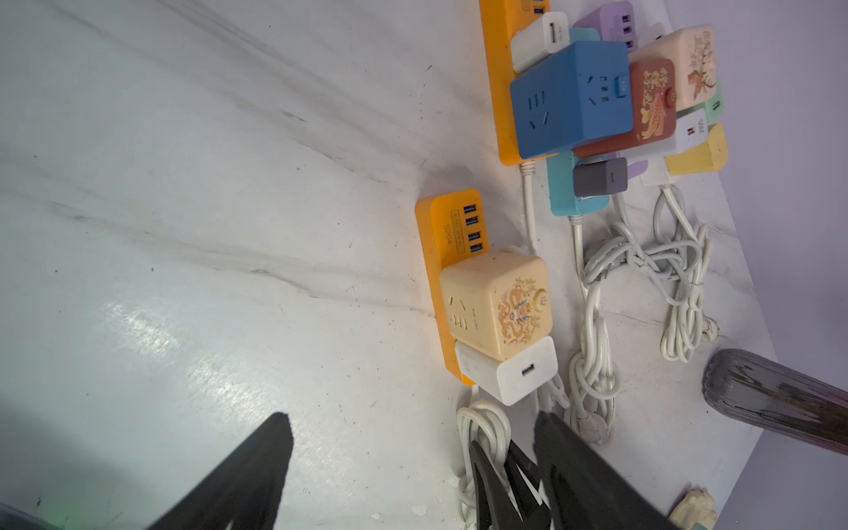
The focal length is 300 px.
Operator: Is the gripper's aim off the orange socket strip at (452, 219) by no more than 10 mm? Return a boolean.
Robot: False
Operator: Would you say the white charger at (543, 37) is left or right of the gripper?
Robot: My answer: right.
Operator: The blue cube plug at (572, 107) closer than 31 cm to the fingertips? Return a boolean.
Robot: True
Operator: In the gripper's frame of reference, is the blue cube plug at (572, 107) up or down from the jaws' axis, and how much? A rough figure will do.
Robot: Go 8 cm up.
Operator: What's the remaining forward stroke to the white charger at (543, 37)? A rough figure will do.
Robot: Looks like 20 cm.
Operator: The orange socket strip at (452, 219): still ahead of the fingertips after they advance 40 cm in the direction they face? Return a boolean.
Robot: False
